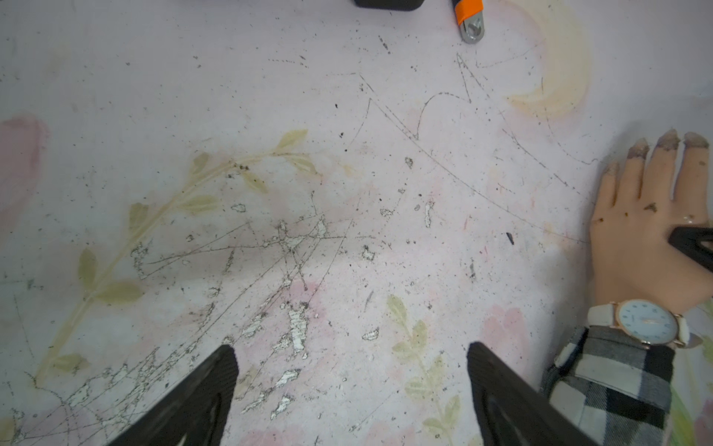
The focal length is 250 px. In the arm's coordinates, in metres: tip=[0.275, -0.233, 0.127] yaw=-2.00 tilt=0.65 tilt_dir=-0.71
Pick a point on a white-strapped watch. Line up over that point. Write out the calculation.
White-strapped watch: pixel (620, 316)
Going straight down, the gripper lands at: (324, 306)
Gap right in the image ≈ 0.240 m
Gap up in the image ≈ -0.011 m
Image right, in the arm's axes = (cos(yaw), sin(yaw)) = (cos(-2.00), sin(-2.00)) = (-0.416, -0.909)
Image up, in the arm's axes = (-sin(yaw), cos(yaw)) = (0.909, -0.416)
Move = gap right · image right + gap up · image up = 0.240 · (-0.416, -0.909) + (-0.011) · (0.909, -0.416) = (-0.110, -0.214) m
Goal = tip + move = (0.275, -0.233) + (-0.110, -0.214) = (0.165, -0.447) m
Distance to move = √((-0.110)² + (-0.214)²) = 0.241 m
Lined up before the move (within 0.02 m)? 0.241 ≥ 0.02, so no
